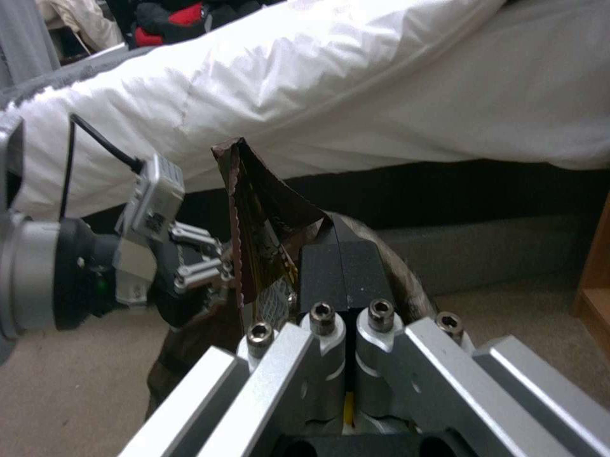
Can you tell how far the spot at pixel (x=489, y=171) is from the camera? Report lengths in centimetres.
69.7 cm
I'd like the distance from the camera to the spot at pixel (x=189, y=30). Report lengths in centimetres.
87.2 cm
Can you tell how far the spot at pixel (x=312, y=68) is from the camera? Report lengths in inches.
21.1 in
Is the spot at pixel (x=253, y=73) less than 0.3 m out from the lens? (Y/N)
N
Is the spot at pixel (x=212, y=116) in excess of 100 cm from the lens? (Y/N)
N
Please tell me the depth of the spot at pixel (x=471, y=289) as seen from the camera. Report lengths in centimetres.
87.0 cm
